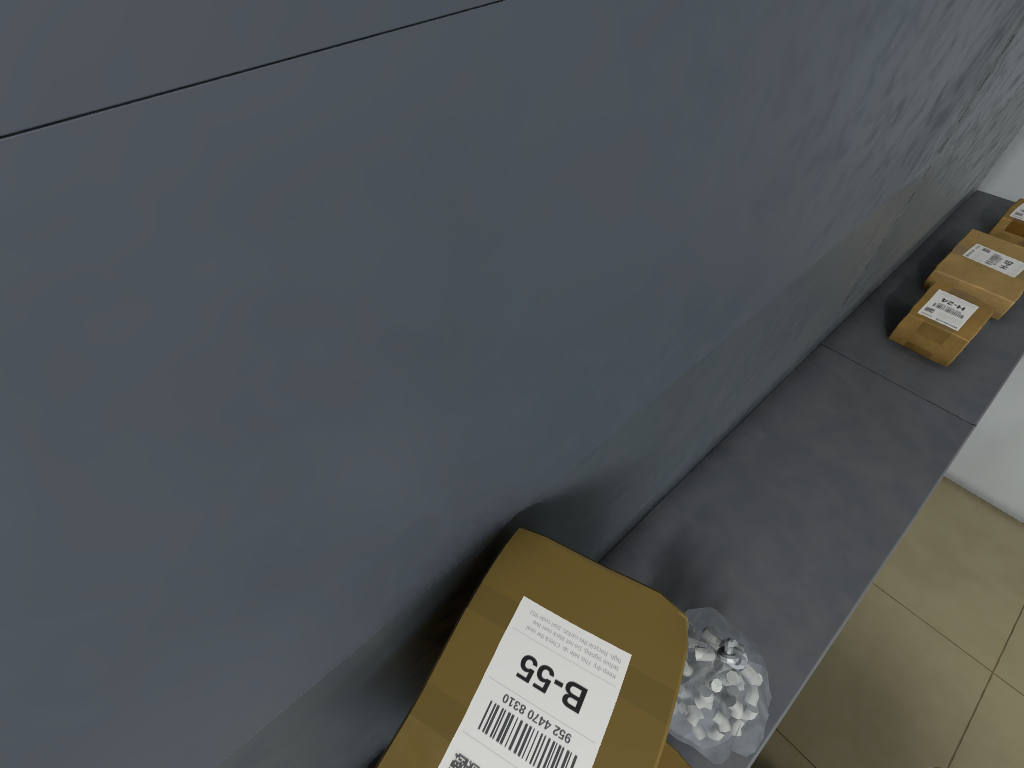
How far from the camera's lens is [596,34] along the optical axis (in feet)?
0.554

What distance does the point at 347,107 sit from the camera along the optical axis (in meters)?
0.128

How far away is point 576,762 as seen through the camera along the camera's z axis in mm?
273

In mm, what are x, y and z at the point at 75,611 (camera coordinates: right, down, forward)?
(-143, 75, 161)

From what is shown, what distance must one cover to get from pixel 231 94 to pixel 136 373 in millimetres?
75

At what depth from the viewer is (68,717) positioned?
186mm

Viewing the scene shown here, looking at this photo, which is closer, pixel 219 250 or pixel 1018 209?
pixel 219 250

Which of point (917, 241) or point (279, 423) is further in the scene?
point (917, 241)

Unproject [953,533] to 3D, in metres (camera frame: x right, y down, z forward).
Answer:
(1.552, 0.525, 1.724)

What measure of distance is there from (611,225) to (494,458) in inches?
5.94

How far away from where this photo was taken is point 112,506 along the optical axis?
0.148 meters

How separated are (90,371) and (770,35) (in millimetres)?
310

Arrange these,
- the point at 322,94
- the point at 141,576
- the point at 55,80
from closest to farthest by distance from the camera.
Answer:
the point at 55,80 < the point at 322,94 < the point at 141,576

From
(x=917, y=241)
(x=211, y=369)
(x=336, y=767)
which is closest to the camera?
(x=211, y=369)

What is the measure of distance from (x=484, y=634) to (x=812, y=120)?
1.336 ft

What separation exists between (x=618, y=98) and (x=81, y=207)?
0.584ft

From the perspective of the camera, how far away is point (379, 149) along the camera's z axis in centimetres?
14.0

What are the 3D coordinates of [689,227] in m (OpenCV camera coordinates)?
(0.109, -0.096, 0.301)

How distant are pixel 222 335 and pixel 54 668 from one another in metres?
0.137

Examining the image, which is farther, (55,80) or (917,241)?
(917,241)

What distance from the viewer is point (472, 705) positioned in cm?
29.2

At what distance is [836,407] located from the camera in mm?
881

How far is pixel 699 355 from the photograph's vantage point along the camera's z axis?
0.473 m
